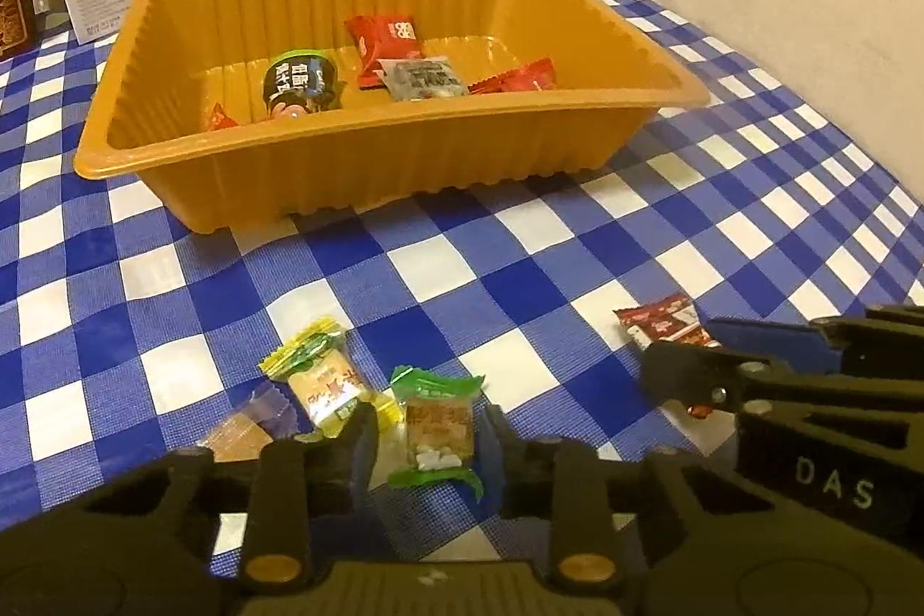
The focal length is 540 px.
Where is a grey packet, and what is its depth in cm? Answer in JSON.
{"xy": [423, 79], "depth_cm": 27.0}
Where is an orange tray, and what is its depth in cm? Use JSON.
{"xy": [372, 168], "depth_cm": 21.4}
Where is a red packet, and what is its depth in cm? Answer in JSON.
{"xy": [384, 40], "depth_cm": 29.7}
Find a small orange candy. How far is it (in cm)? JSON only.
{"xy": [244, 430], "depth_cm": 16.1}
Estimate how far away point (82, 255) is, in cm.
21.0
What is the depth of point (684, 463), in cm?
8.4
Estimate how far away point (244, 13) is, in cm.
29.8
